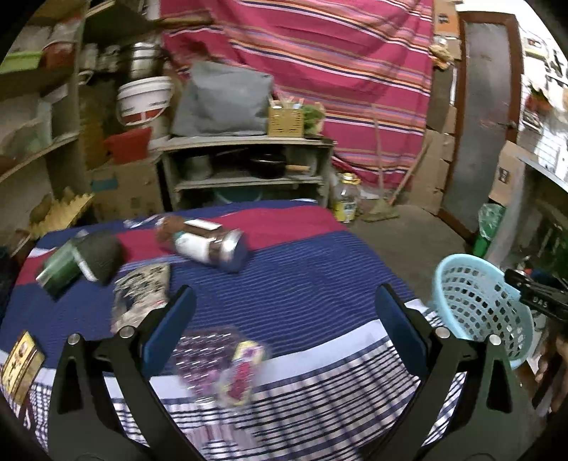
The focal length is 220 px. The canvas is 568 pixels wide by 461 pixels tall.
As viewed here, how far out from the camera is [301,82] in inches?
42.08

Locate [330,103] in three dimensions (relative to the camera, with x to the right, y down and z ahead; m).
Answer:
(0.288, -0.753, 1.185)

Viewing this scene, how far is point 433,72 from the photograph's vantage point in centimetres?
114.3

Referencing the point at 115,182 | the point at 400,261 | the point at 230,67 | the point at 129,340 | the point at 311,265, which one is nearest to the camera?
the point at 129,340

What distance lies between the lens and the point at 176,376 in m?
0.16

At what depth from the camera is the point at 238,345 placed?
0.632ft

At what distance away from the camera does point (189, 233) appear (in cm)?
28.2

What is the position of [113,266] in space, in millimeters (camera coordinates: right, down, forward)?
(-259, 62, 255)

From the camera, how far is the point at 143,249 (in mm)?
311

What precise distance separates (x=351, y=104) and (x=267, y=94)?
0.68 meters

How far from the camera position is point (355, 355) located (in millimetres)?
190

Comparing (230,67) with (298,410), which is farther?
(230,67)

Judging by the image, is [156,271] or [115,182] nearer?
[156,271]

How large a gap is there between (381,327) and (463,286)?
0.922 feet

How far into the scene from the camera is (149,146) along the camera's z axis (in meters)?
0.84

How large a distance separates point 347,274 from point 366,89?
1384 millimetres

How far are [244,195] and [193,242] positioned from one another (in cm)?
87.2

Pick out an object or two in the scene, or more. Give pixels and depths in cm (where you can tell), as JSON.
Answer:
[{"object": "wooden shelf", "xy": [248, 142], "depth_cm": 83.3}, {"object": "yellow box", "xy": [21, 361]}, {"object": "shiny metal canister", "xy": [213, 244], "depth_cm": 27.0}, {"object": "green can", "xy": [81, 262]}]
